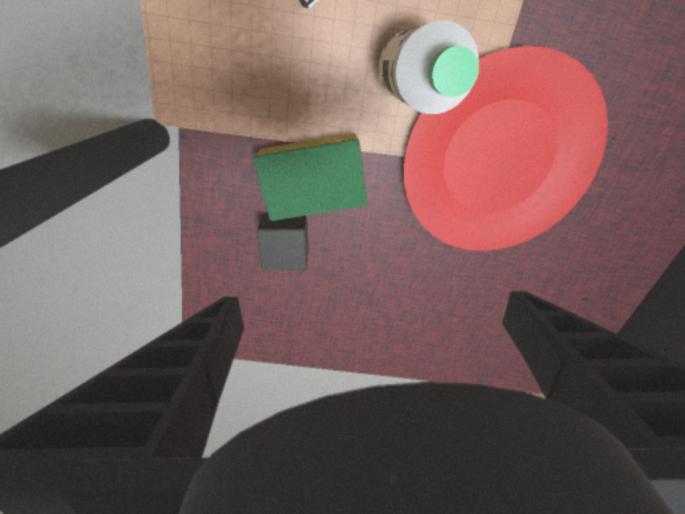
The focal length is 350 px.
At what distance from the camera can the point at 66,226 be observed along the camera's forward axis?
1.067 metres

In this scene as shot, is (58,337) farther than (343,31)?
Yes

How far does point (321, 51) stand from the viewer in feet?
1.143

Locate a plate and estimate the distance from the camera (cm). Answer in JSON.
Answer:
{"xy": [507, 150], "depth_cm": 40.0}

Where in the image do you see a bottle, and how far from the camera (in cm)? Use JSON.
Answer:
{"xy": [426, 71], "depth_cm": 24.8}

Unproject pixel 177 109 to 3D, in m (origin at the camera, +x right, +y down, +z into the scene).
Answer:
(-0.172, -0.154, 0.369)

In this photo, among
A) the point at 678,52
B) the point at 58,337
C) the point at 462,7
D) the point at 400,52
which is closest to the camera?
the point at 400,52

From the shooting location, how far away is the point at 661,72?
373 mm

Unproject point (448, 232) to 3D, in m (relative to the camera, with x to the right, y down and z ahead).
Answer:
(0.132, -0.031, 0.439)

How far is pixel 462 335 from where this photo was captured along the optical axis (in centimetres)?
54.4

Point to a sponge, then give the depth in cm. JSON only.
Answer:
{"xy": [312, 177], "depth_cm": 37.2}

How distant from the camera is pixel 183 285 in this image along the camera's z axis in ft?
1.569

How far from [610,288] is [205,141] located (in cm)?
57.8

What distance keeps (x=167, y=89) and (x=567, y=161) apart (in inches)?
17.38

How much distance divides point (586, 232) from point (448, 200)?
19.9cm

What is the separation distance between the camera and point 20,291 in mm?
1172

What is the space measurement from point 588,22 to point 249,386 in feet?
4.810

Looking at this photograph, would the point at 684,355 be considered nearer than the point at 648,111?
No

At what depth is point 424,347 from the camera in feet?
1.814

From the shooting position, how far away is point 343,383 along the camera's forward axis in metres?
1.456

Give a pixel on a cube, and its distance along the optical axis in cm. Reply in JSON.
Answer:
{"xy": [282, 242], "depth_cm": 39.4}
